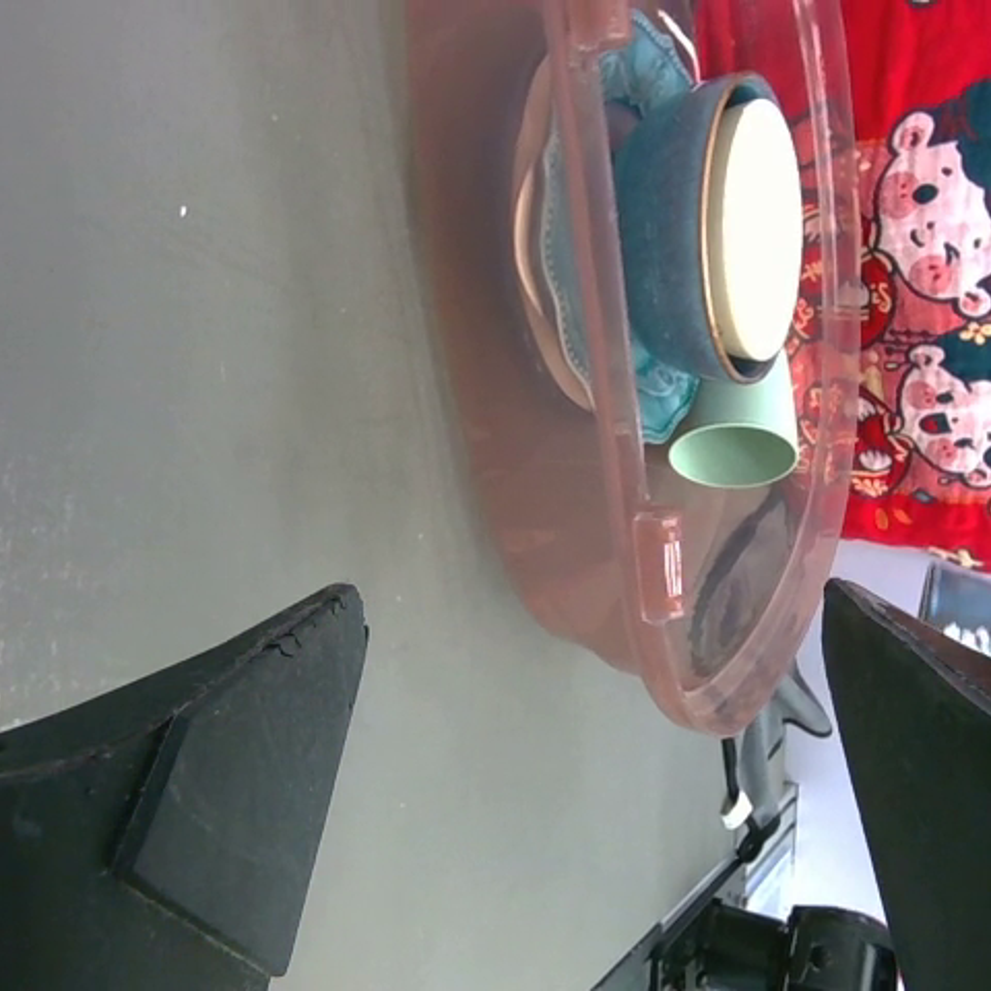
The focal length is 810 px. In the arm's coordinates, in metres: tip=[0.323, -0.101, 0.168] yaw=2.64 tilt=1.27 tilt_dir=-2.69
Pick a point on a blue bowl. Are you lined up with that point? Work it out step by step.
Blue bowl: at (663, 160)
Where the gripper would land if it went straight down: (110, 573)
Gap right in the picture: about 0.172 m
Gap up in the picture: about 0.162 m
Picture right, in the arm's axes = (cos(yaw), sin(yaw)) = (cos(2.64), sin(2.64)) = (-0.877, 0.481)
Picture up, in the arm's axes = (-sin(yaw), cos(yaw)) = (-0.481, -0.877)
Move = gap right * picture right + gap up * picture up = 0.172 * (-0.877, 0.481) + 0.162 * (-0.481, -0.877) = (-0.229, -0.059) m
Target = tip + move = (0.323, -0.101) + (-0.229, -0.059) = (0.094, -0.160) m
Distance to move = sqrt((-0.229)^2 + (-0.059)^2) = 0.236 m
Lined up (within 0.02 m)? 0.236 >= 0.02, so no
